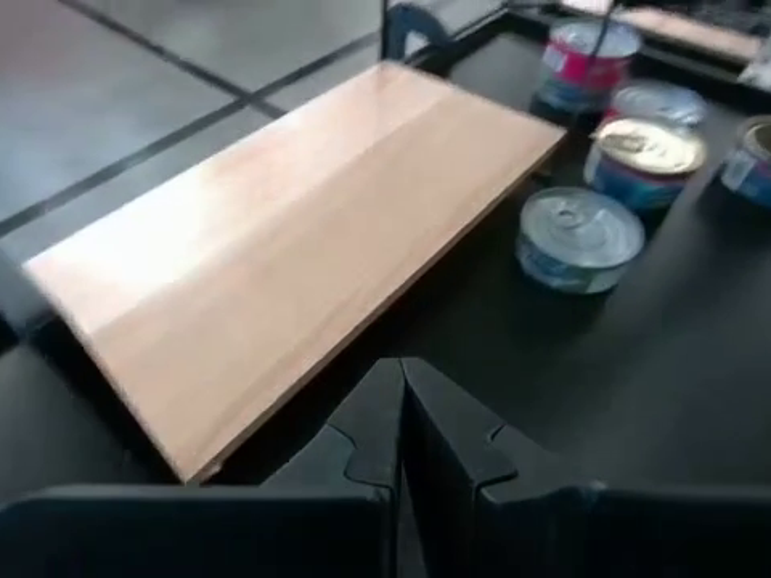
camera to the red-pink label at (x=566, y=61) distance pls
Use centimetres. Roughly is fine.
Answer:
Roughly 52cm
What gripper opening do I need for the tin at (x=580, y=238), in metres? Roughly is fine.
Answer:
Roughly 0.08m
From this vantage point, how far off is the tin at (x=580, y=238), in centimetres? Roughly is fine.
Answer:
Roughly 38cm
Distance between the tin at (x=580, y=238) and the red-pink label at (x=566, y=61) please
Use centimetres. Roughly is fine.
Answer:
Roughly 24cm
